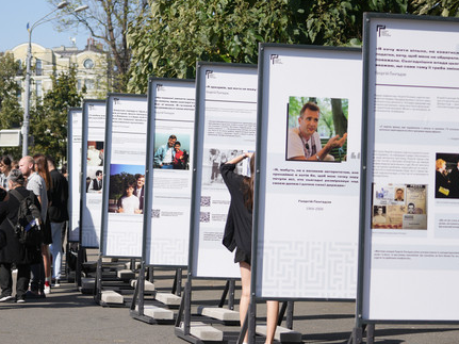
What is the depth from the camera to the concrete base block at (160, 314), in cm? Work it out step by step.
Edges: (143, 310), (174, 317)
True span parallel to the image plane ≈ 36.9 cm
Apparent span = √((174 − 143)² + (317 − 310)²) = 32 px
Focal length ≈ 980 px
Distance = focal length × true span ÷ apparent span = 980 × 36.9 ÷ 32 = 1130.1 cm
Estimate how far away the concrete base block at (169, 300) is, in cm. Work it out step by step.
Edges: (155, 296), (180, 303)
True span parallel to the image plane ≈ 34.2 cm
Apparent span = √((180 − 155)² + (303 − 296)²) = 26 px
Distance = focal length × true span ÷ apparent span = 980 × 34.2 ÷ 26 = 1289.1 cm
